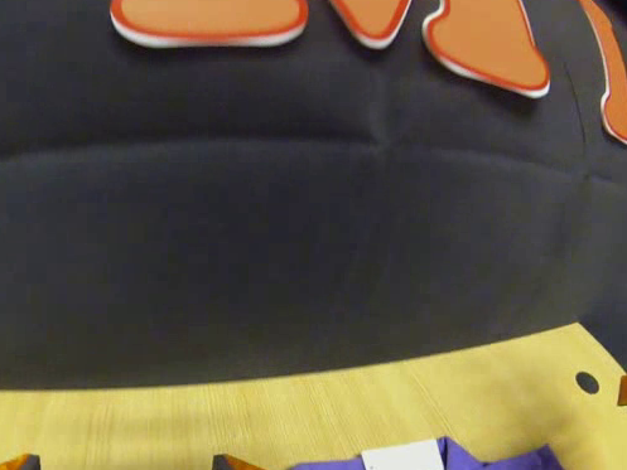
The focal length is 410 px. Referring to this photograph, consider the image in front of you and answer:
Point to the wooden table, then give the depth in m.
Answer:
(128, 432), 0.339 m

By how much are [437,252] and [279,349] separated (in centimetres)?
19.5

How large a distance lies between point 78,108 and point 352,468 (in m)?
0.411

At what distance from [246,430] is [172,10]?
16.69 inches

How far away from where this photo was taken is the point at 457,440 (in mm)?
394

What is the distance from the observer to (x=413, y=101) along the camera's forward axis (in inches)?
11.40

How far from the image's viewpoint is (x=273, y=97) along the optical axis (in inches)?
10.69

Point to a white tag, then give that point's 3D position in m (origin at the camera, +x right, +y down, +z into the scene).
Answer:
(401, 464), at (0.115, 0.239, 0.343)

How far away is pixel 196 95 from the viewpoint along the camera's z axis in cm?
24.4

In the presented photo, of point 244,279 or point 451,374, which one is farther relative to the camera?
point 451,374

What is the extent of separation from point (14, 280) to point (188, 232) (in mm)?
153

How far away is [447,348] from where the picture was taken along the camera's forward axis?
0.491 meters

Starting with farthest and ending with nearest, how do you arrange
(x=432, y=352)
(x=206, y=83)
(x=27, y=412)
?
(x=432, y=352) → (x=27, y=412) → (x=206, y=83)

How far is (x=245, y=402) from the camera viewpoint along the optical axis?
41.4cm

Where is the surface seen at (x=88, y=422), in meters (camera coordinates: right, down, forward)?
(-0.228, 0.232, 0.339)

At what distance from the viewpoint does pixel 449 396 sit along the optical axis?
18.19 inches

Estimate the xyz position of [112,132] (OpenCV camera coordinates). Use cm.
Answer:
(-12.2, -8.0, 23.3)

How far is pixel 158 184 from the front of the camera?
26.3 cm

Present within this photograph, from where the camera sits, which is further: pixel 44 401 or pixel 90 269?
pixel 44 401
